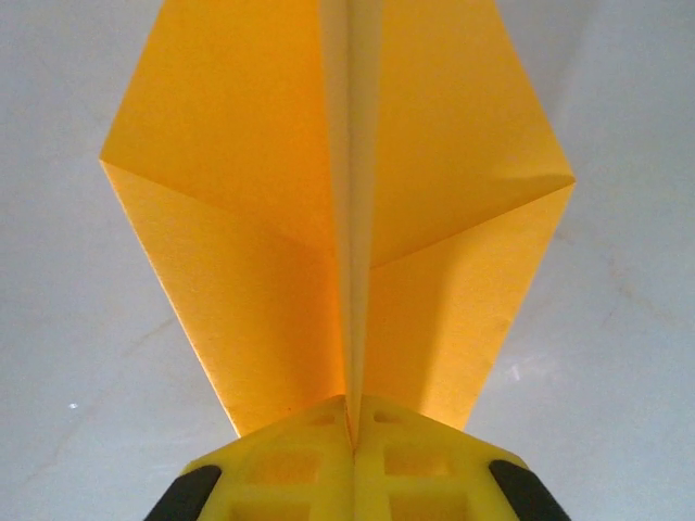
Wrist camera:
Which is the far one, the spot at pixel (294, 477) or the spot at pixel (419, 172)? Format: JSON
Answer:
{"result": "spot at pixel (419, 172)"}
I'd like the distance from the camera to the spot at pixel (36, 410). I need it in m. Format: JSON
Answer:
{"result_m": 0.111}
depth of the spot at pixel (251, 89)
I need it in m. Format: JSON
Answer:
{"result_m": 0.094}
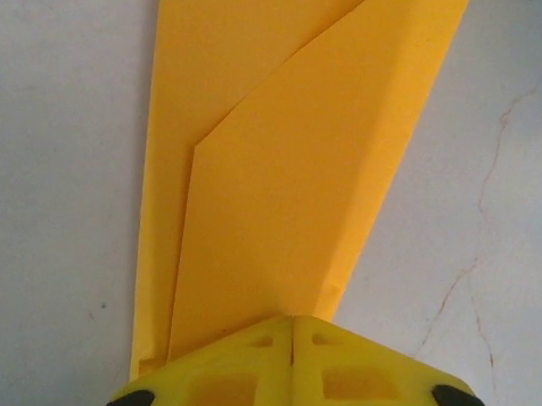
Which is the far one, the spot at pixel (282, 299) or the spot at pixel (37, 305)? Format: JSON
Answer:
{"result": "spot at pixel (282, 299)"}
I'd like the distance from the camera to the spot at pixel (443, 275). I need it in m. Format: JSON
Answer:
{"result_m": 0.126}
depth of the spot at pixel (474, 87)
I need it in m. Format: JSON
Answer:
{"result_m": 0.125}
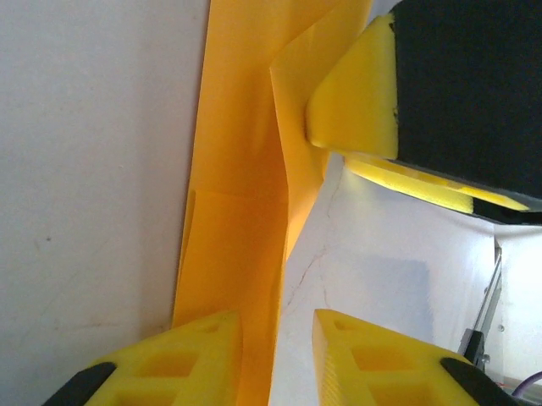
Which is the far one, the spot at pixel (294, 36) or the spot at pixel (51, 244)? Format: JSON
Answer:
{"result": "spot at pixel (294, 36)"}
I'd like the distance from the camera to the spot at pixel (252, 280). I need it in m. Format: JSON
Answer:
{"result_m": 0.106}
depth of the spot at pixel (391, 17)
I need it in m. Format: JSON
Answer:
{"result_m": 0.076}
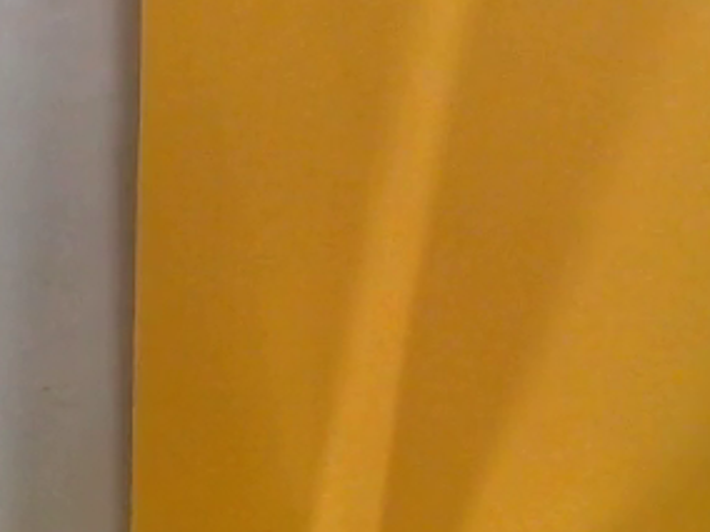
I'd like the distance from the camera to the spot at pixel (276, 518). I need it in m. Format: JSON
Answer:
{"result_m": 0.087}
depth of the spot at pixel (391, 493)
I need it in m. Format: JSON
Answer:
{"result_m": 0.092}
